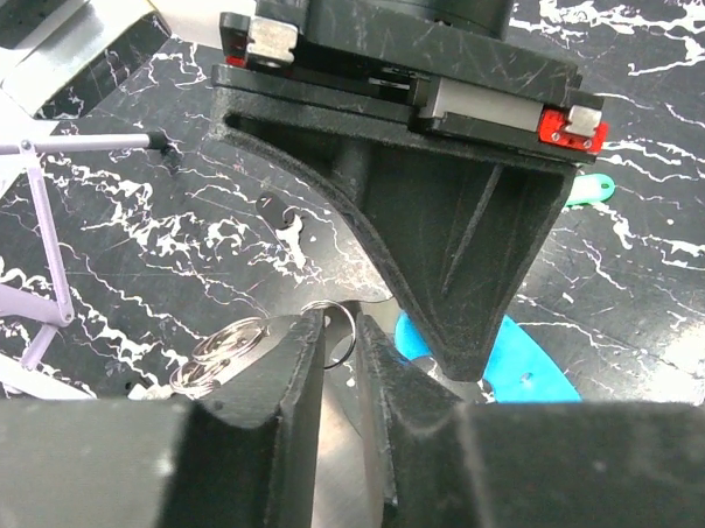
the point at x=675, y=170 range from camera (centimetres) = 33
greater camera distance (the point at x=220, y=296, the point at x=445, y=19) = point at x=220, y=296
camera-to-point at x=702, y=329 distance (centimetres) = 29
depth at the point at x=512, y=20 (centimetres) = 42
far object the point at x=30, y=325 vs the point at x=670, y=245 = point at x=30, y=325
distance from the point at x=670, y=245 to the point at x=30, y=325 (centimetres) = 57
